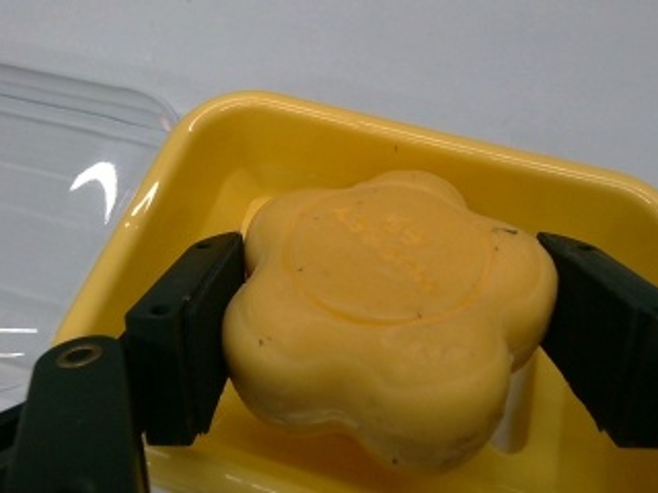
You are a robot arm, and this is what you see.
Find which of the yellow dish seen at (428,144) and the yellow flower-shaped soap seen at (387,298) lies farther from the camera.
It's the yellow dish.

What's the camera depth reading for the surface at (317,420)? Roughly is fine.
Depth: 7 cm.

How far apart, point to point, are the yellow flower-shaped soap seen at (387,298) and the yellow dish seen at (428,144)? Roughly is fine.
Looks like 5 cm.

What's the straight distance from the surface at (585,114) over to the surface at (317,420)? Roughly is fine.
Straight line: 15 cm.

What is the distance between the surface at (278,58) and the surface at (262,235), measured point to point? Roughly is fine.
The distance is about 11 cm.

